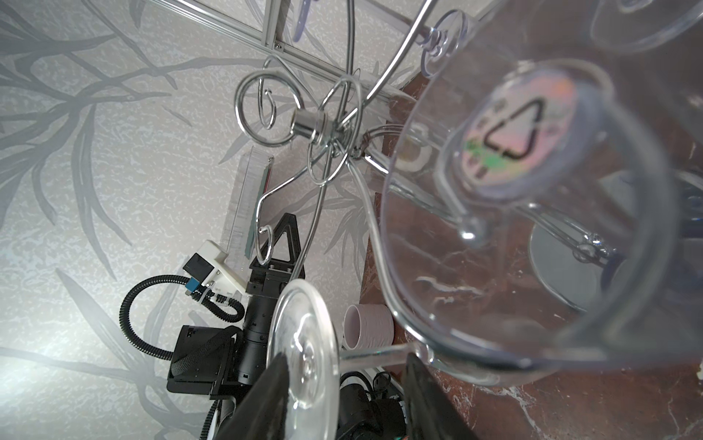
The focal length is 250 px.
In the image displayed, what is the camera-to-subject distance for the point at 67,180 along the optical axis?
54.7cm

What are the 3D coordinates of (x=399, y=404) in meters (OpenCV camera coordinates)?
(0.110, 0.328, 0.475)

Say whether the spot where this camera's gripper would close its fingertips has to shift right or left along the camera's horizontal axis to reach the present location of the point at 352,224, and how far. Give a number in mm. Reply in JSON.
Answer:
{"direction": "right", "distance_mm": 33}

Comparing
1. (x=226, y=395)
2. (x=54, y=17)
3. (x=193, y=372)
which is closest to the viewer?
(x=193, y=372)

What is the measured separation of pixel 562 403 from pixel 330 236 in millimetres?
598

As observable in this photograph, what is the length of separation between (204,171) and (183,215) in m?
0.118

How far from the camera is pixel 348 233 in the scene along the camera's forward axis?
803 millimetres

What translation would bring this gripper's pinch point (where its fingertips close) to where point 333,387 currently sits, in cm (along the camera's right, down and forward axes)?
(-0.2, 1.0, 0.2)

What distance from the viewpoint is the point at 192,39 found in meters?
0.644

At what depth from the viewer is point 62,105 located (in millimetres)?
546

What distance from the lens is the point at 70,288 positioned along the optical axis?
0.547m

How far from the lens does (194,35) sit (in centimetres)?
64.5

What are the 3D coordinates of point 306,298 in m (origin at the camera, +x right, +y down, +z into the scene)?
(-0.017, 0.035, 0.119)

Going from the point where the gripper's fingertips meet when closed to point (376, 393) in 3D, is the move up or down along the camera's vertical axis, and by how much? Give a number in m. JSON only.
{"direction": "down", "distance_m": 0.301}

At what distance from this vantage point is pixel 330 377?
0.098m

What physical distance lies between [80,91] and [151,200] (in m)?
0.265

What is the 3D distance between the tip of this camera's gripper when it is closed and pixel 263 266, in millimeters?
227

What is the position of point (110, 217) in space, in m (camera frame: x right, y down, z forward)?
(-0.540, -0.009, 0.575)

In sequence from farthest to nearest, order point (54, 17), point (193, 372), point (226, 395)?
point (54, 17) > point (226, 395) > point (193, 372)

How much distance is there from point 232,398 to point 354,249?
1.788 feet

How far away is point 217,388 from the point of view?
0.976ft

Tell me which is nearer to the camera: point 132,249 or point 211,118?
point 132,249

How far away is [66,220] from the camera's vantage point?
0.545 m

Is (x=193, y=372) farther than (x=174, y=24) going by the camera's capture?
No

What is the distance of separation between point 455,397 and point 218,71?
866 mm

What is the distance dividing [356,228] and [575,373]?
0.597m
